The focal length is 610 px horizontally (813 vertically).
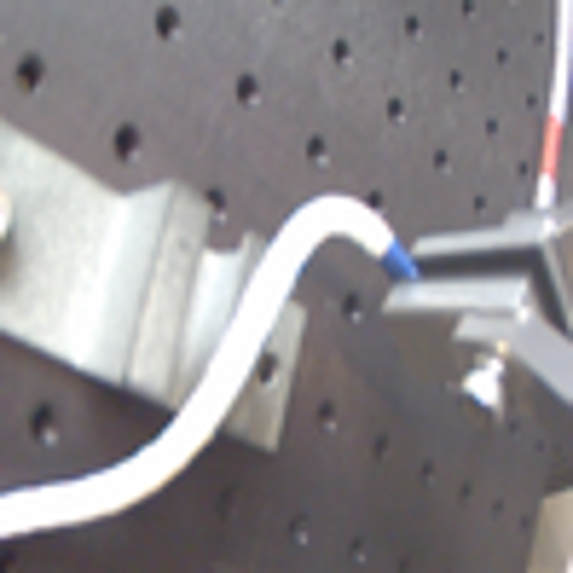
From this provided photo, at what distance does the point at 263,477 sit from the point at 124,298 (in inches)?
2.35

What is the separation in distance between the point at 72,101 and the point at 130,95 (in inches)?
0.54

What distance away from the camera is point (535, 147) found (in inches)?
9.24

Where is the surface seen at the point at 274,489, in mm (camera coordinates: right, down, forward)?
(-3, 39, 153)

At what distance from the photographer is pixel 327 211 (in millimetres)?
118

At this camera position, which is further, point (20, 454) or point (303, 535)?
point (303, 535)

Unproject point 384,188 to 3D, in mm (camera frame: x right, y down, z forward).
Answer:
(29, -22, 178)

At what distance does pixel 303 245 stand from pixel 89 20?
60 mm

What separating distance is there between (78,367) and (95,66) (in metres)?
0.05

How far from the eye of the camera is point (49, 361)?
0.387ft

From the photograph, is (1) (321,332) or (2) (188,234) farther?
(1) (321,332)

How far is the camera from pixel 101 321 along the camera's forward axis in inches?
4.52

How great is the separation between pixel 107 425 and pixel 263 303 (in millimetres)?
43

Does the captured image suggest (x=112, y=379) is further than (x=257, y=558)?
No

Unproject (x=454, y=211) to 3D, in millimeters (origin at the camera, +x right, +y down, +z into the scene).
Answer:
(56, -19, 199)

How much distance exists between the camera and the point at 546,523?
2.872 feet

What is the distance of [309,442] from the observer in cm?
16.0

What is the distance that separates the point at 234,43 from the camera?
145mm

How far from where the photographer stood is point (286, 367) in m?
0.15

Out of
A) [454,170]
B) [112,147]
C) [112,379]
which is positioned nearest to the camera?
[112,379]

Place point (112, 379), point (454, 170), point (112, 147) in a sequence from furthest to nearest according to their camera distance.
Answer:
point (454, 170)
point (112, 147)
point (112, 379)

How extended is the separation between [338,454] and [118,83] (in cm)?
9.4

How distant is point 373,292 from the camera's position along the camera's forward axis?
0.17 metres
